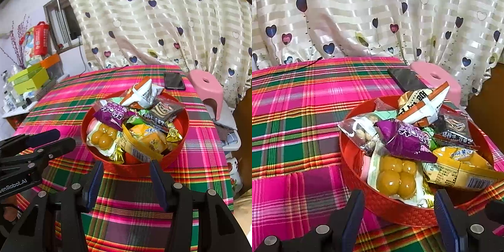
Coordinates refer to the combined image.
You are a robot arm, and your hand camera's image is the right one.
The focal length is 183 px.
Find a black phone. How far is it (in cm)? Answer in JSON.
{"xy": [406, 79], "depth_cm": 48.8}
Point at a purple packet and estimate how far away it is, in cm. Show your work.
Location: (408, 139)
Opposite edges: (401, 158), (409, 124)
Span in the image = √((409 − 401)² + (158 − 124)²) = 35 px
True span ≈ 3.9 cm
Distance = focal length × true span ÷ span in the image = 183 × 3.9 ÷ 35 = 20.4 cm
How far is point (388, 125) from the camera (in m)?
0.208
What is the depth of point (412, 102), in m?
0.239
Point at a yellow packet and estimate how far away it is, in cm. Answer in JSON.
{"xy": [461, 168], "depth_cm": 18.8}
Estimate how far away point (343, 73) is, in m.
0.479
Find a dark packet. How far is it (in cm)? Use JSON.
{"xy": [453, 128], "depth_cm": 24.5}
